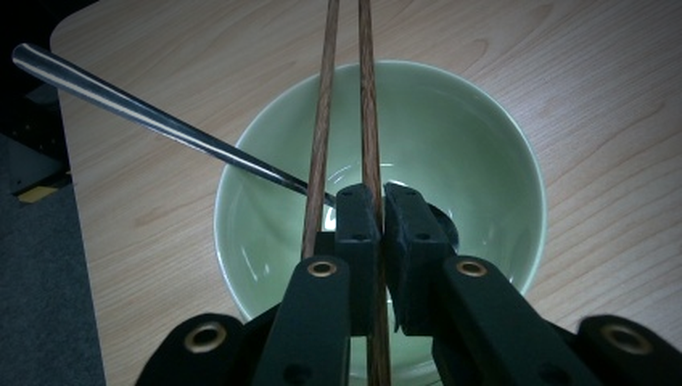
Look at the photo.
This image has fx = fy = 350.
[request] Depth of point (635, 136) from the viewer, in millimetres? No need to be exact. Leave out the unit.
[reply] 189
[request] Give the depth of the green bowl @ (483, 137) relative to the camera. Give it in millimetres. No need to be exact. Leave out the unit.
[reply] 142
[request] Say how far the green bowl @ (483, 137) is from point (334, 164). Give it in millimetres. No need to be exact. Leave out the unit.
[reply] 75
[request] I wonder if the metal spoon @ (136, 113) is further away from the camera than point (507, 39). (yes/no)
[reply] No.
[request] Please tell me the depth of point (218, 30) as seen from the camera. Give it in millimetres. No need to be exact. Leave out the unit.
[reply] 277
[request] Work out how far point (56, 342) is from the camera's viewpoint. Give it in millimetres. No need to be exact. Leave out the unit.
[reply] 876
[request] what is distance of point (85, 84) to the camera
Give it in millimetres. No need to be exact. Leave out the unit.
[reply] 119
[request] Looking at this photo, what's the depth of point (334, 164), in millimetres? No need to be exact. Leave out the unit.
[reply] 184
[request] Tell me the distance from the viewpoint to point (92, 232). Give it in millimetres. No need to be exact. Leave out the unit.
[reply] 226
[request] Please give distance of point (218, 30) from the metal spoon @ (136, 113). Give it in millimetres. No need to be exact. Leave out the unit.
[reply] 183
